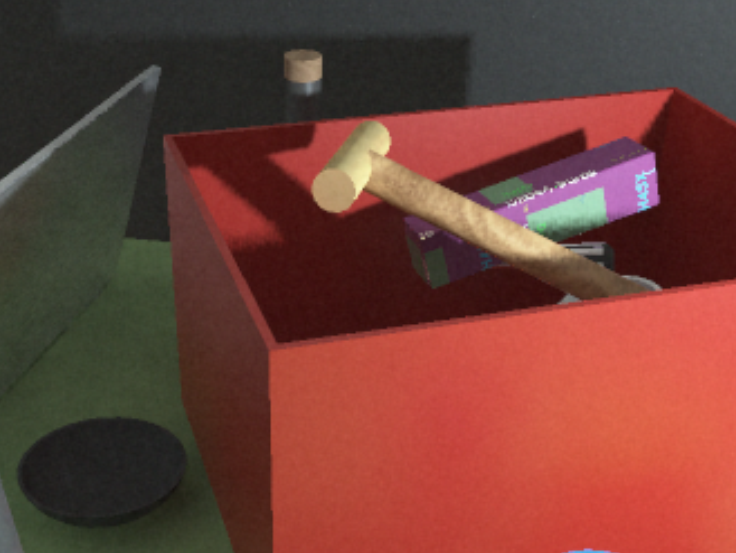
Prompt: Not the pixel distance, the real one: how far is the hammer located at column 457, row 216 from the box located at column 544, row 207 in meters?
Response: 0.117 metres

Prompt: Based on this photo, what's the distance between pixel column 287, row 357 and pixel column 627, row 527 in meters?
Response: 0.261 metres

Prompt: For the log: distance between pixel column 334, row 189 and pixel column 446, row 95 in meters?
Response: 0.584 metres

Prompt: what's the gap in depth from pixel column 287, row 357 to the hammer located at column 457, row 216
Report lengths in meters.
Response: 0.170 metres

